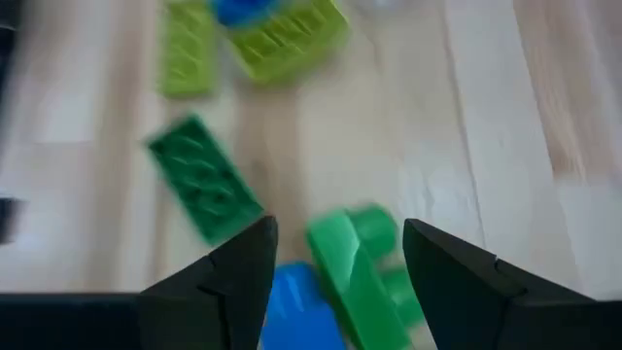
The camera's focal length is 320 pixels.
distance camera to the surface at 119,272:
167 mm
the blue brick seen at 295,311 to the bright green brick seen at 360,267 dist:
33 mm
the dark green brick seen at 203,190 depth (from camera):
154 mm
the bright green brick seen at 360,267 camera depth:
134 mm
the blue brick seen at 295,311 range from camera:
132 mm
